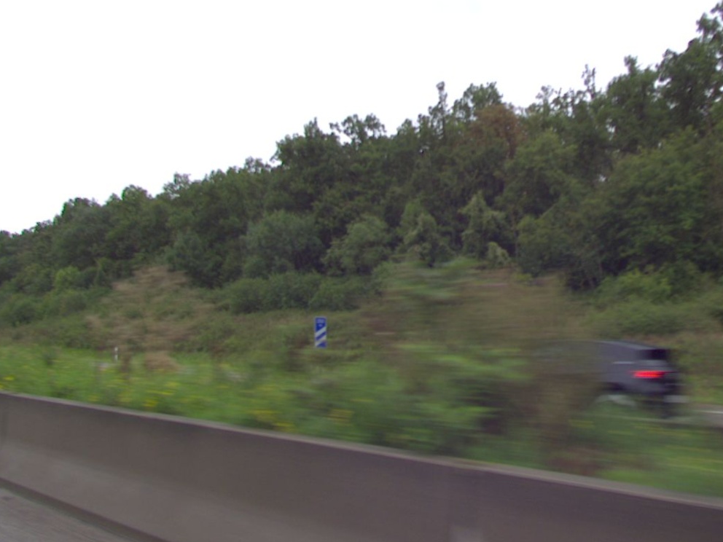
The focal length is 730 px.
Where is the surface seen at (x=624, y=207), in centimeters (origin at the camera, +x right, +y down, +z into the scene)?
(1529, -358, 4096)

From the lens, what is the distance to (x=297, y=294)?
49.7 m

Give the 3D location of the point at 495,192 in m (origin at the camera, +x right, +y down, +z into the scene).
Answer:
(9.88, -5.60, 53.04)

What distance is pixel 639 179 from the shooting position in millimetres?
37895

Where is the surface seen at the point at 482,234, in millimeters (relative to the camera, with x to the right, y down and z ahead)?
(8158, -2367, 48324)

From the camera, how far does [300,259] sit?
63.4 metres

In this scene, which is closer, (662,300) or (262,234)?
(662,300)

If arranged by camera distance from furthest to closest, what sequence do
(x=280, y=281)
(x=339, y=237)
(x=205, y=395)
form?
(x=339, y=237) → (x=280, y=281) → (x=205, y=395)

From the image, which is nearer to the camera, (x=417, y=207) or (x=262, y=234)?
(x=417, y=207)

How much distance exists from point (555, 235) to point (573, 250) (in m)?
1.34

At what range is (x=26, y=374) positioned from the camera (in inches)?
347

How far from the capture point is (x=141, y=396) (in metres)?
7.81

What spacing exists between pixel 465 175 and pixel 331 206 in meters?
13.5

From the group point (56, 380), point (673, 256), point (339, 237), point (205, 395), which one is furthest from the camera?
point (339, 237)

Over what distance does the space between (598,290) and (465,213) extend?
12.2 metres

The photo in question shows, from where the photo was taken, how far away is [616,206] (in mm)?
41375

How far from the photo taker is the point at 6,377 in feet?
29.0

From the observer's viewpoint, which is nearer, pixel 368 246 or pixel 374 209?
pixel 368 246

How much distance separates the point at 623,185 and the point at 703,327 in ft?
52.7

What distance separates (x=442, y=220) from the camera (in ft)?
172

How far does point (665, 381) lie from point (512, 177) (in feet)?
95.6

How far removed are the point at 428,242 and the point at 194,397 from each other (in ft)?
142

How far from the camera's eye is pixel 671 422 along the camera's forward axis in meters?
3.64
